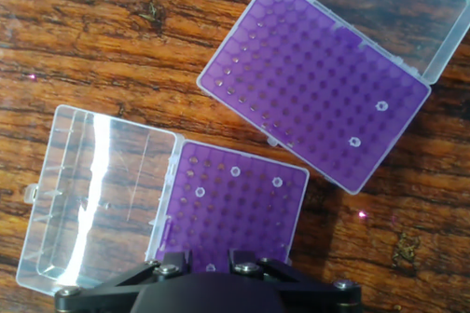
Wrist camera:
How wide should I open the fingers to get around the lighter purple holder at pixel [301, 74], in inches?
3.4 in
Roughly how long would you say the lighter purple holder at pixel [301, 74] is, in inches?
4.8 in
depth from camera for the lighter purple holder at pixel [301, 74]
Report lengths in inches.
10.2 in
